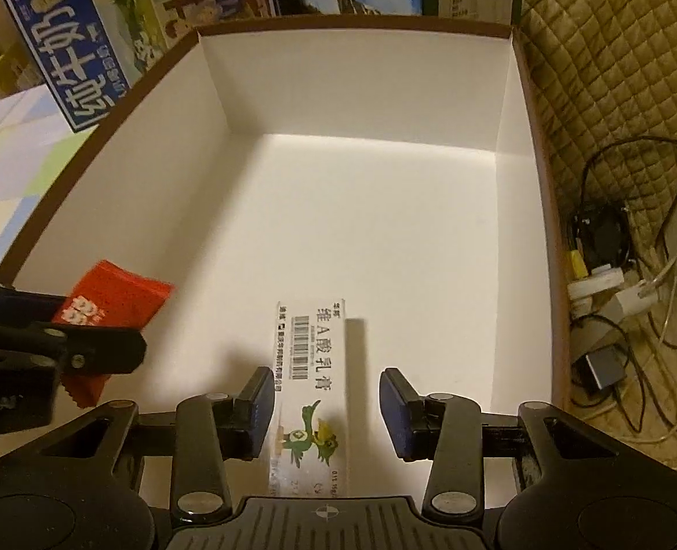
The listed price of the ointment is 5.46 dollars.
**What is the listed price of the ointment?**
5.46 dollars

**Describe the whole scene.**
A black gripper reaches into a white-lined open box with brown edges, where a narrow printed carton lies between its jaws. On the left, another black gripper holds a small red packet. Printed packaging sits behind the box, and cables and plugs lie beside quilted fabric on the right.

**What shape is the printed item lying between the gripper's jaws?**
It is a long, narrow rectangular box.

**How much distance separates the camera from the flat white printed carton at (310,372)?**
About 22.3 cm

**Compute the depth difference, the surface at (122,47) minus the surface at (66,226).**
About 17.4 cm

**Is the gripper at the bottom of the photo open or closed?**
It is open.

